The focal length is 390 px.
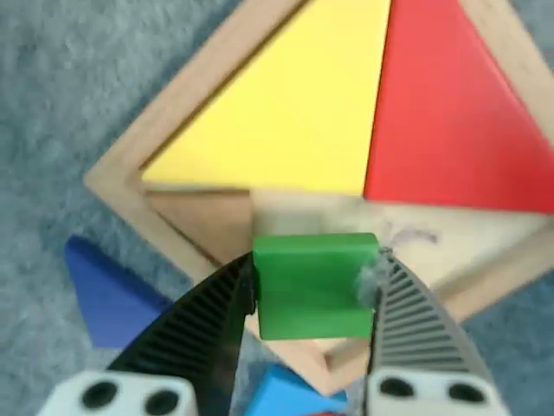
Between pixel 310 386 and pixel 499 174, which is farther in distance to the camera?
pixel 310 386

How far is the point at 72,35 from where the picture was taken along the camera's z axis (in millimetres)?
115

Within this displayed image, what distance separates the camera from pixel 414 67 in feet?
0.34

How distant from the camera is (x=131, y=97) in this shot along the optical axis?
12.1 cm

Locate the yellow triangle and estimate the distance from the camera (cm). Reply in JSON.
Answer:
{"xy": [286, 103], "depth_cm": 11.0}

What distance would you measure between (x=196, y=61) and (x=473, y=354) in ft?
0.32

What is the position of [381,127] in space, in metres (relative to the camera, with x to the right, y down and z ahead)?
(0.029, -0.023, 0.111)

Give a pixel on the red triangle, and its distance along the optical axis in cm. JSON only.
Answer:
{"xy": [450, 120], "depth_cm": 10.9}

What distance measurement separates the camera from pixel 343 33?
0.10 metres

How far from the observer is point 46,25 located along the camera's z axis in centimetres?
11.4

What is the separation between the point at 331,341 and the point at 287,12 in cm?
11.6

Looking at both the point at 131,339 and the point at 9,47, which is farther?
the point at 131,339

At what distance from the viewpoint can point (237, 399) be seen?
0.17m

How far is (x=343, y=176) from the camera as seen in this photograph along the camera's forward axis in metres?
0.12

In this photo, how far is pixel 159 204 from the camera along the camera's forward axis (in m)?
0.13

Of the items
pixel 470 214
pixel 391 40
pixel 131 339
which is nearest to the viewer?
pixel 391 40

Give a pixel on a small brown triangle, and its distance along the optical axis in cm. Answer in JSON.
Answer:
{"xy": [204, 222], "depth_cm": 12.8}

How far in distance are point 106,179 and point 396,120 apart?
0.09 meters

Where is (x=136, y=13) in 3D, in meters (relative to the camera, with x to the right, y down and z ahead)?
(-0.040, -0.056, 0.112)

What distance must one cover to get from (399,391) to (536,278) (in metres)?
0.10
